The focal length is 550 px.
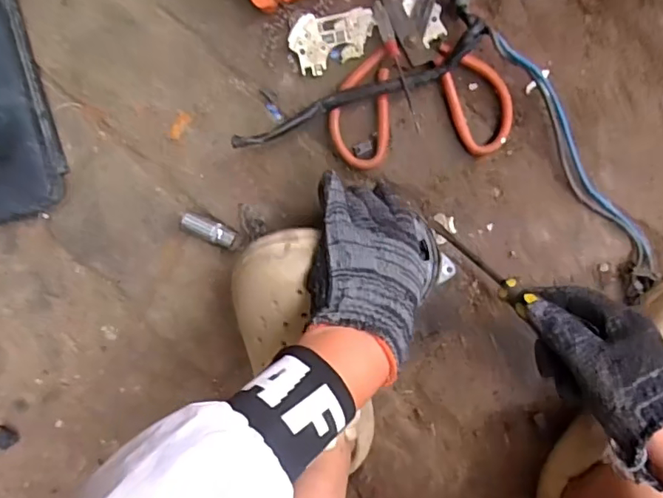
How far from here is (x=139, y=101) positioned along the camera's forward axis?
20.83 inches

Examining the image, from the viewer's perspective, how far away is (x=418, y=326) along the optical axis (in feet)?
1.679

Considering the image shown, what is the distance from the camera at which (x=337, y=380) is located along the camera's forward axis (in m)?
0.311

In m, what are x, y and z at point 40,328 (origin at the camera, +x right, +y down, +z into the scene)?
(-0.297, 0.083, 0.567)

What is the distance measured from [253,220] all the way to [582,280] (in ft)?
1.010

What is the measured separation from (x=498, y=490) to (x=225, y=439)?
36.7cm

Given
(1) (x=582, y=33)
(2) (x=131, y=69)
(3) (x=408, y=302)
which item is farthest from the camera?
(2) (x=131, y=69)

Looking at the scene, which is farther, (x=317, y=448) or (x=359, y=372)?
(x=359, y=372)

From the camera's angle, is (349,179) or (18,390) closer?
(349,179)

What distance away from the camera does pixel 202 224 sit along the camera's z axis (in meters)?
0.517

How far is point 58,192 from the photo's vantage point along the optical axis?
53.3 centimetres

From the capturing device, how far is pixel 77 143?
0.538 m

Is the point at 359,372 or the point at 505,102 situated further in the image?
the point at 505,102

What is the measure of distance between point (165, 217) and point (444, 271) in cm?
26.8

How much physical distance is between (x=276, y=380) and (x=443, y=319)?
0.810 feet

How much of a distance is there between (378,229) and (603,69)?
263 millimetres

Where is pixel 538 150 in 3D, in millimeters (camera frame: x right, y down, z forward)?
(186, -87, 490)

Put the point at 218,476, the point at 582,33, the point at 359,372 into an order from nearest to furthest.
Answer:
the point at 218,476 → the point at 359,372 → the point at 582,33

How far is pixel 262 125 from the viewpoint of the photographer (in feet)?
1.702

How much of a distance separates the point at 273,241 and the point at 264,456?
6.60 inches

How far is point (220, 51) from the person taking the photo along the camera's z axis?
1.707ft

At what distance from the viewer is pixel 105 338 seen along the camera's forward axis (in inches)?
22.09

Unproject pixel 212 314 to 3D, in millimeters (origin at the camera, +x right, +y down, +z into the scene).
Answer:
(-117, 65, 543)
